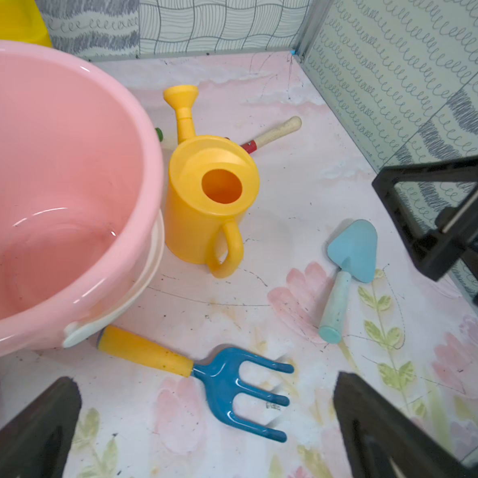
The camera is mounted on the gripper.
Query: If the photo were cut vertically halfway between the pale-blue trowel at (x=353, y=247) and the blue fork at (x=124, y=345), would the blue fork at (x=124, y=345) be on the right or left piece?
Result: left
Query: Swiping on a touchscreen showing this image from the pale-blue trowel at (x=353, y=247) straight over to the blue fork at (x=124, y=345), would the swipe go left or right?
Result: left
